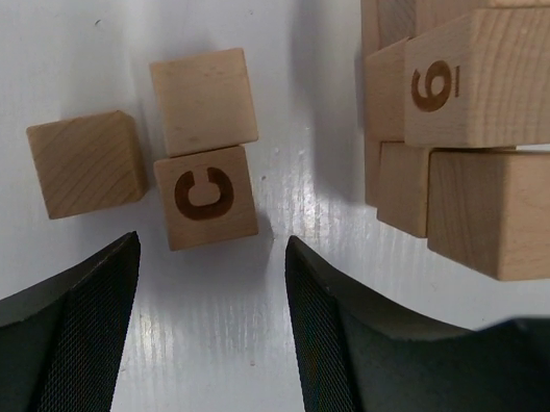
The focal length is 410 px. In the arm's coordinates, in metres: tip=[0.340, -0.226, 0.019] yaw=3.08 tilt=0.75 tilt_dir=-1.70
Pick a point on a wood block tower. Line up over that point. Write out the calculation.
Wood block tower: pixel (463, 120)
Where the gripper would land: (210, 244)
Gap right in the picture ~ 0.056 m
Gap up in the picture ~ 0.043 m
Picture right, in the arm's axes = (cos(yaw), sin(yaw)) = (cos(3.08), sin(3.08)) = (-0.998, 0.062)
Picture up, in the arm's axes = (-sin(yaw), cos(yaw)) = (-0.062, -0.998)
Move = gap right * picture right + gap up * picture up = 0.056 * (-0.998, 0.062) + 0.043 * (-0.062, -0.998) = (-0.059, -0.039) m
Target = tip + move = (0.340, -0.226) + (-0.059, -0.039) = (0.281, -0.265) m
Length of the move = sqrt((-0.059)**2 + (-0.039)**2) = 0.071 m
Already lined up (within 0.02 m)? 0.071 >= 0.02, so no
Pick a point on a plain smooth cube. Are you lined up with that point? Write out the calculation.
Plain smooth cube: pixel (203, 99)
Where the gripper would land: (210, 244)
Gap right in the picture ~ -0.003 m
Gap up in the picture ~ 0.050 m
Picture right, in the arm's axes = (cos(yaw), sin(yaw)) = (cos(3.08), sin(3.08)) = (-0.998, 0.062)
Picture up, in the arm's axes = (-sin(yaw), cos(yaw)) = (-0.062, -0.998)
Move = gap right * picture right + gap up * picture up = -0.003 * (-0.998, 0.062) + 0.050 * (-0.062, -0.998) = (0.000, -0.050) m
Target = tip + move = (0.340, -0.226) + (0.000, -0.050) = (0.340, -0.276) m
Length of the move = sqrt(0.000**2 + (-0.050)**2) = 0.050 m
Lined up (within 0.02 m)? 0.050 >= 0.02, so no
